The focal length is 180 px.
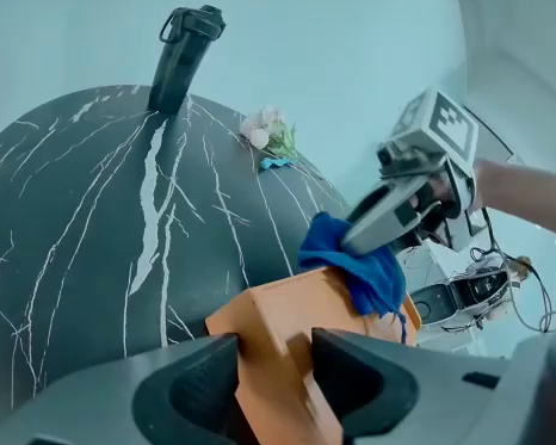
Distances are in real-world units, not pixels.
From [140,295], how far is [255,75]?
1.17 meters

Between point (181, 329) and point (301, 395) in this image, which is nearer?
point (301, 395)

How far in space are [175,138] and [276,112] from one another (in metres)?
0.24

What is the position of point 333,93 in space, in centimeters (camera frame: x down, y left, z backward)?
(-91.8, -39.3, -112.5)

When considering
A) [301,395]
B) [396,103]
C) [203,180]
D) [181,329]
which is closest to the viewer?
[301,395]

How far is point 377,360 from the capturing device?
0.160 ft

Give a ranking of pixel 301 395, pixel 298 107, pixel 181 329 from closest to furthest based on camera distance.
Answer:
pixel 301 395
pixel 181 329
pixel 298 107

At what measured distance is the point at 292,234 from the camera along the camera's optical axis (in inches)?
11.25

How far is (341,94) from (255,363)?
5.073 ft

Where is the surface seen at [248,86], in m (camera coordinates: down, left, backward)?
(-0.789, 0.160, -0.913)

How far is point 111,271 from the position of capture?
0.11m

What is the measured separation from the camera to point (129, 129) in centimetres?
21.6

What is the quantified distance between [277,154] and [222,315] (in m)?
0.42

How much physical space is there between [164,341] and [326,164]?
1.79 m

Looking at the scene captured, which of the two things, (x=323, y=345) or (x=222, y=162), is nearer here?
(x=323, y=345)

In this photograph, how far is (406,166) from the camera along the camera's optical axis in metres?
0.16

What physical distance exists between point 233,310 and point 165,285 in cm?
7.4

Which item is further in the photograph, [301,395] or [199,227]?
[199,227]

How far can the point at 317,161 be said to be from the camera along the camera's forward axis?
63.65 inches

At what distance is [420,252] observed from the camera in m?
1.73

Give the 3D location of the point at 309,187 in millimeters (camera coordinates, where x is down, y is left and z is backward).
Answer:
(-90, -81, -459)

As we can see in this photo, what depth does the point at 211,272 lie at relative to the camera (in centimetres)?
16.5

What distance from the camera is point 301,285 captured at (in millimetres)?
116
